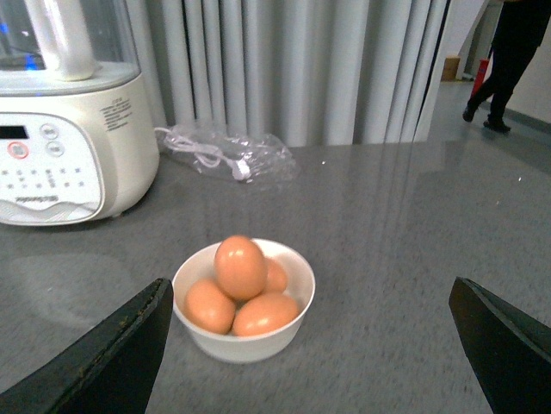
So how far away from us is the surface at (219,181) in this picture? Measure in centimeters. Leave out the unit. 55.9
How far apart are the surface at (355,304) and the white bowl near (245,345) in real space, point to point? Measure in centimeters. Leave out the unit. 13.0
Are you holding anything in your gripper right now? No, your gripper is open and isn't holding anything.
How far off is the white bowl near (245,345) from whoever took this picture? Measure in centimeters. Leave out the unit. 24.2
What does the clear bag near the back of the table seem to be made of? Thin clear plastic
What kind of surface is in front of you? A dark grey, slightly shiny tabletop
